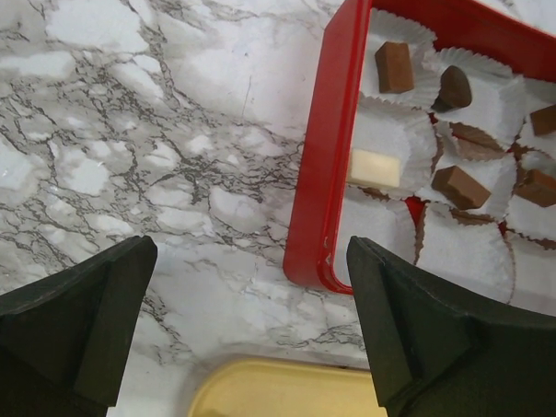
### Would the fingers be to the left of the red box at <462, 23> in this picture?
yes

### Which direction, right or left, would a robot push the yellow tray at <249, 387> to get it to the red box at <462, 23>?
right

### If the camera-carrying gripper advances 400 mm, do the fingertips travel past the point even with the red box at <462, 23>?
yes

